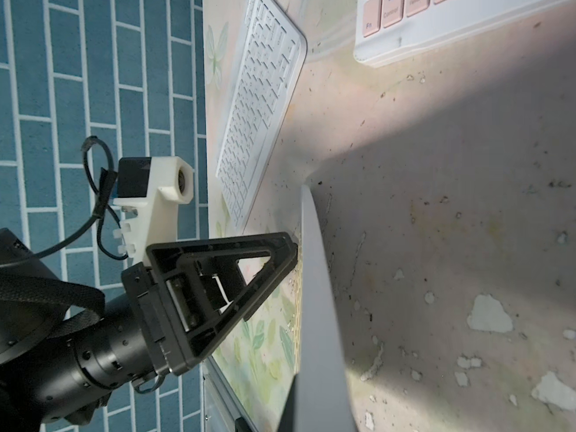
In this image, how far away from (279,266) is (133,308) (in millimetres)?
88

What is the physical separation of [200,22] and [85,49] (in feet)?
0.623

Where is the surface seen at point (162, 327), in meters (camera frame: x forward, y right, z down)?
(0.169, -0.068, 0.057)

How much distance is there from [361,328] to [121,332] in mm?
156

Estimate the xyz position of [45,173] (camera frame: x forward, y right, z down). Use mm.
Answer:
(462, -352, -58)

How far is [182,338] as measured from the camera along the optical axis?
0.167 metres

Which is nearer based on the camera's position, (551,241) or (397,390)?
(551,241)

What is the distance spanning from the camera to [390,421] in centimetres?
19.2

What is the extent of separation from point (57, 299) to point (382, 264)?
0.191 meters

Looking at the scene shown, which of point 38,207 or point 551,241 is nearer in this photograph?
point 551,241

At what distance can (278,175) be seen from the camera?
12.29 inches

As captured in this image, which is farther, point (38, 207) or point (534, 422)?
point (38, 207)

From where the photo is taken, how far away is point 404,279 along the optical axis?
0.584 feet

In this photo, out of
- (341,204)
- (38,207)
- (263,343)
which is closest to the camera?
(341,204)

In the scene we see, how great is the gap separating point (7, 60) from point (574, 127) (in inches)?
24.07

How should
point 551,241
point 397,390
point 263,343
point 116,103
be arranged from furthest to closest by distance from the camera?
point 116,103 → point 263,343 → point 397,390 → point 551,241

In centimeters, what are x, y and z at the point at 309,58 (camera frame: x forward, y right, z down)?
(25.5, 2.0, -12.7)

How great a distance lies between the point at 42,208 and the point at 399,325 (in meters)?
0.517

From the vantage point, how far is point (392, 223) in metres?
0.184

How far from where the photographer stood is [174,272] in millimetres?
169

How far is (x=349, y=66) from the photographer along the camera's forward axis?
8.34 inches

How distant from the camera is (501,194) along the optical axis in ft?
0.421

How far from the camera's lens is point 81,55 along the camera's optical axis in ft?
1.545
